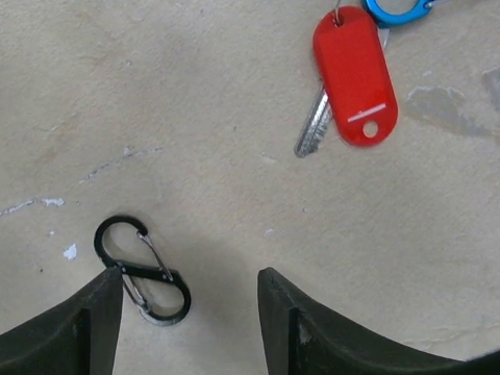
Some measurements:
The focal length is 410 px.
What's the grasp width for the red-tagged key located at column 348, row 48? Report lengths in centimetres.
It measures about 2.2 centimetres.
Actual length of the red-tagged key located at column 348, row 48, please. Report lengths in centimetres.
Somewhere around 4.7 centimetres.
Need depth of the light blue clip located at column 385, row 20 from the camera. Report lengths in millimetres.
It's 137 millimetres away.
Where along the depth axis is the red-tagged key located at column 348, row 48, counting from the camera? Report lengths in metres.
Looks like 0.141 metres.
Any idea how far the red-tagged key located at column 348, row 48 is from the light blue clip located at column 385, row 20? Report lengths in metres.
I get 0.014 metres.
